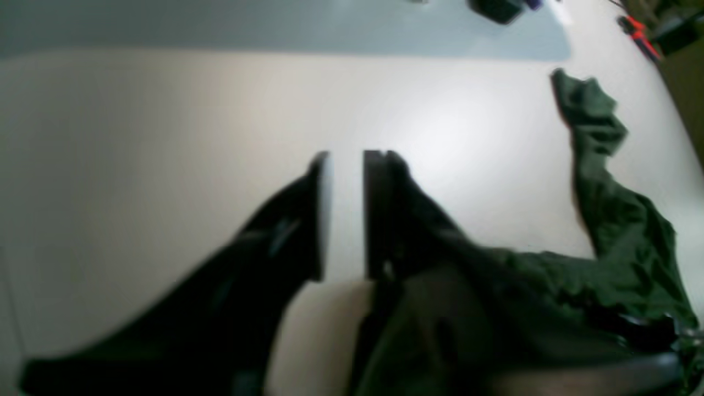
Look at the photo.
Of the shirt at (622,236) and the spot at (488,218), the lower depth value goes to the spot at (488,218).
